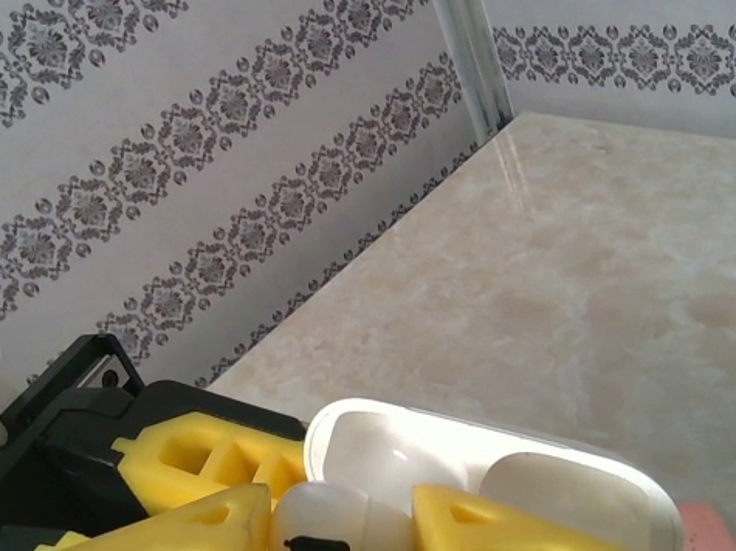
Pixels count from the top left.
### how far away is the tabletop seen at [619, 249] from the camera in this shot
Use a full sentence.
The depth of the tabletop seen at [619, 249] is 0.548 m.

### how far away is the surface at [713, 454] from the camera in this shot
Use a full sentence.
The depth of the surface at [713, 454] is 0.388 m.

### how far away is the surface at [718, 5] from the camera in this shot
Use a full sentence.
The depth of the surface at [718, 5] is 0.541 m.

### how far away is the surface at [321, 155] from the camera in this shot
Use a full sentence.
The depth of the surface at [321, 155] is 0.709 m.

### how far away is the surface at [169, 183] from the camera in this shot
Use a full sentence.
The depth of the surface at [169, 183] is 0.613 m.

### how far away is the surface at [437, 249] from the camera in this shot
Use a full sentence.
The depth of the surface at [437, 249] is 0.650 m.

